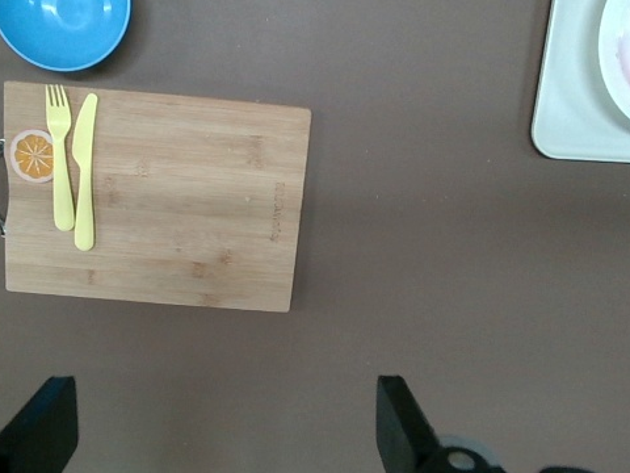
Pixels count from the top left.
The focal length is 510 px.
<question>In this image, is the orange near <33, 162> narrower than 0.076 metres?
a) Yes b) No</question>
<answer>a)</answer>
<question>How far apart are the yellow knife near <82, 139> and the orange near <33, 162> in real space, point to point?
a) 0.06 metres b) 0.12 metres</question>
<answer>a)</answer>
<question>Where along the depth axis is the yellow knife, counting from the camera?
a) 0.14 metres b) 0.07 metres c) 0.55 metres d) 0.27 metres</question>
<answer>c)</answer>
